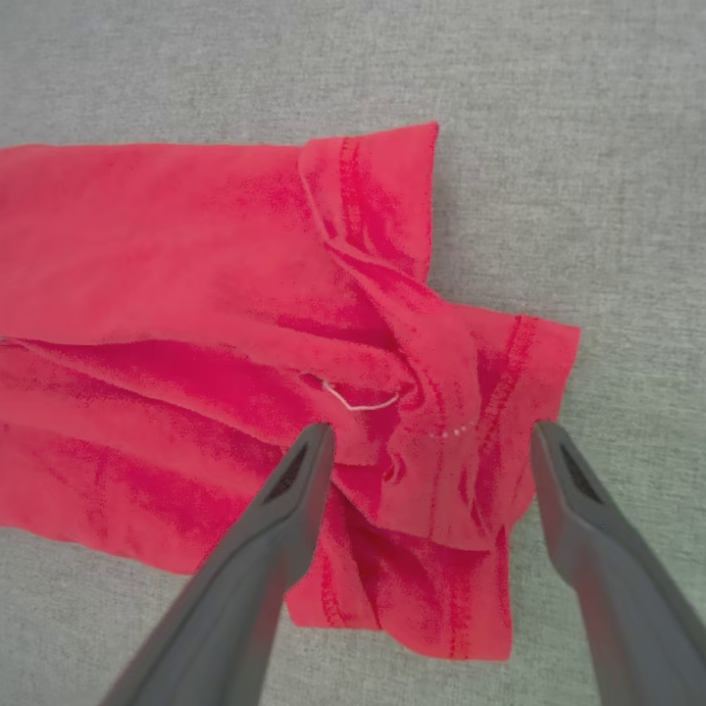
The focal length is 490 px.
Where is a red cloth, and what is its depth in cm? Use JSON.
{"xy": [191, 277], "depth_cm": 15.1}
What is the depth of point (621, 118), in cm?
14.8
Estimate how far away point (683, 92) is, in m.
0.145
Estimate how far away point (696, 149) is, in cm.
14.2
